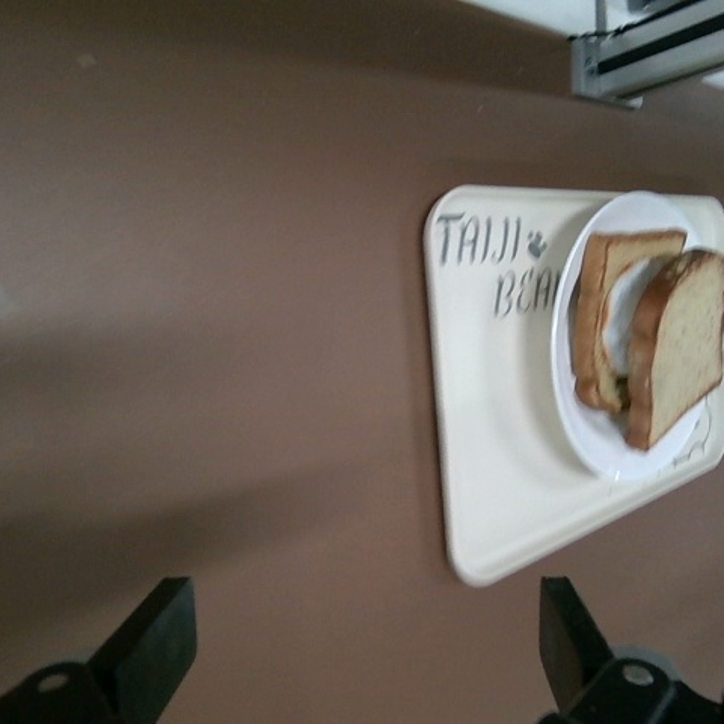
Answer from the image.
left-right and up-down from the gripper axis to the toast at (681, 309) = Right by 211 millimetres and up by 82 millimetres
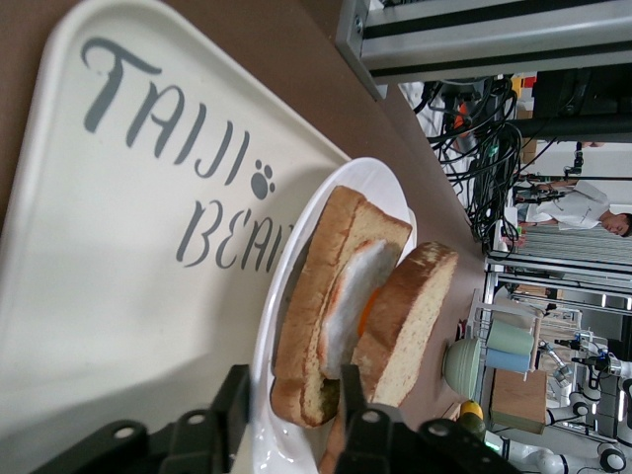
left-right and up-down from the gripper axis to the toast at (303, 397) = Right by 2 millimetres and down by 19 millimetres
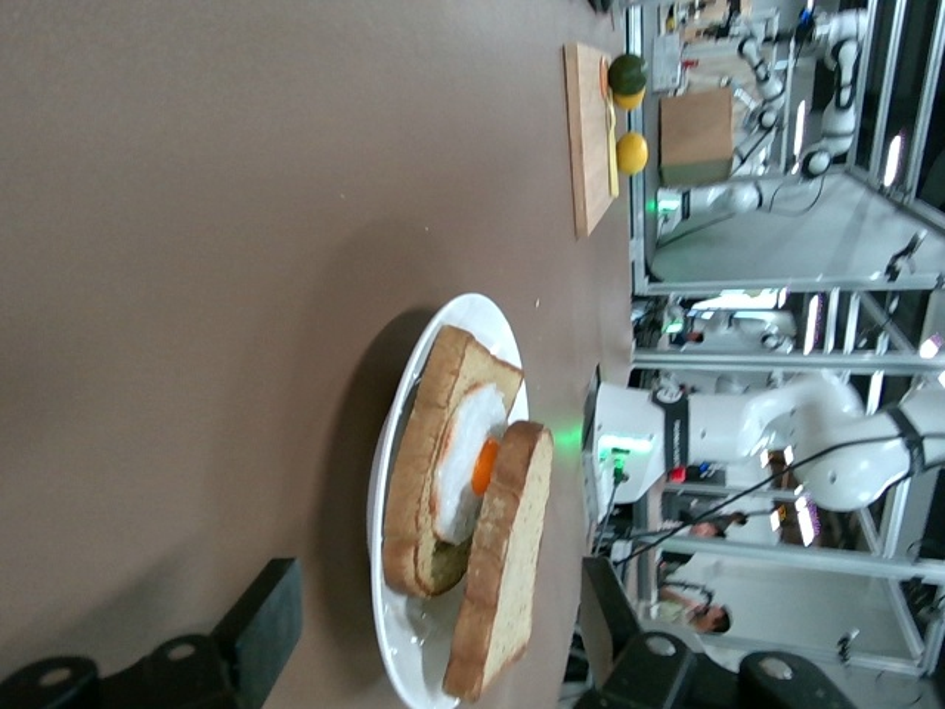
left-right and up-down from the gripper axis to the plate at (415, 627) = Left by 22 millimetres and down by 87 millimetres
